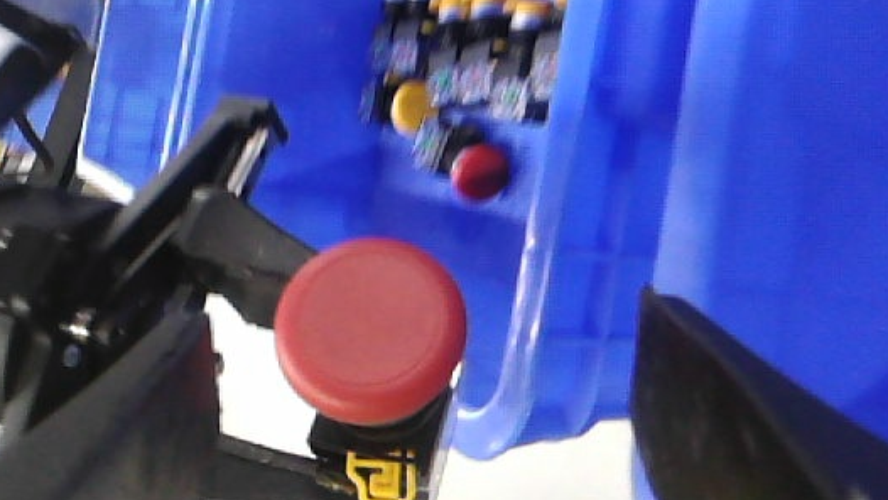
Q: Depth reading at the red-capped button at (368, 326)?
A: roughly 0.172 m
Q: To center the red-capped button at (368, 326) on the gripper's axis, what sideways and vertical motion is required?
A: left: 0.010 m, then down: 0.025 m
